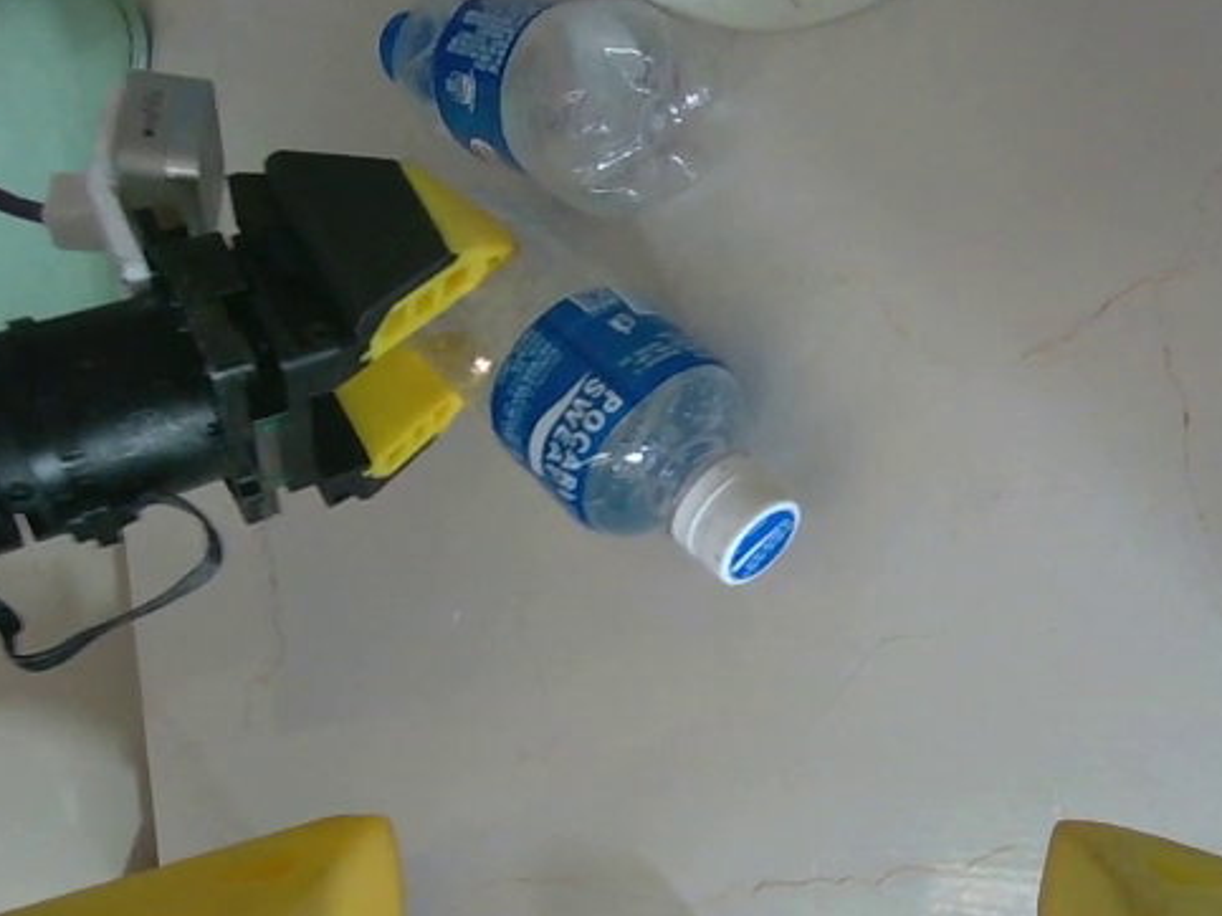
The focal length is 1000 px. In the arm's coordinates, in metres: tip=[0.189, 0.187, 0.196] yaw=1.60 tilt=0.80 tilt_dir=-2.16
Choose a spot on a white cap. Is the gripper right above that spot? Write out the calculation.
White cap: pixel (732, 525)
Spot straight below the gripper: (1217, 634)
Error right in the picture ≈ -0.109 m
Error up in the picture ≈ 0.023 m
Picture right, in the arm's axes = (cos(yaw), sin(yaw)) = (cos(1.60), sin(1.60)) = (-0.029, 1.000)
Picture up, in the arm's axes = (-sin(yaw), cos(yaw)) = (-1.000, -0.029)
Move = error right × picture right + error up × picture up = -0.109 × (-0.029, 1.000) + 0.023 × (-1.000, -0.029) = (-0.020, -0.110) m
New position = tip + move = (0.189, 0.187) + (-0.020, -0.110) = (0.169, 0.077) m
Distance to move = √((-0.020)² + (-0.110)²) = 0.112 m
Lined up (within 0.02 m)? 0.112 ≥ 0.02, so no
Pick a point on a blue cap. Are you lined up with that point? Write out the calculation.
Blue cap: pixel (395, 26)
Spot straight below the gripper: (1217, 634)
Error right in the picture ≈ -0.268 m
Error up in the picture ≈ 0.201 m
Picture right, in the arm's axes = (cos(yaw), sin(yaw)) = (cos(1.60), sin(1.60)) = (-0.029, 1.000)
Picture up, in the arm's axes = (-sin(yaw), cos(yaw)) = (-1.000, -0.029)
Move = error right × picture right + error up × picture up = -0.268 × (-0.029, 1.000) + 0.201 × (-1.000, -0.029) = (-0.193, -0.274) m
New position = tip + move = (0.189, 0.187) + (-0.193, -0.274) = (-0.004, -0.087) m
Distance to move = √((-0.193)² + (-0.274)²) = 0.335 m
Lined up (within 0.02 m)? 0.335 ≥ 0.02, so no
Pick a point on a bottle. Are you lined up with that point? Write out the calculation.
Bottle: pixel (588, 94)
Spot straight below the gripper: (1217, 634)
Error right in the picture ≈ -0.158 m
Error up in the picture ≈ 0.147 m
Picture right, in the arm's axes = (cos(yaw), sin(yaw)) = (cos(1.60), sin(1.60)) = (-0.029, 1.000)
Picture up, in the arm's axes = (-sin(yaw), cos(yaw)) = (-1.000, -0.029)
Move = error right × picture right + error up × picture up = -0.158 × (-0.029, 1.000) + 0.147 × (-1.000, -0.029) = (-0.142, -0.162) m
New position = tip + move = (0.189, 0.187) + (-0.142, -0.162) = (0.047, 0.025) m
Distance to move = √((-0.142)² + (-0.162)²) = 0.215 m
Lined up (within 0.02 m)? 0.215 ≥ 0.02, so no
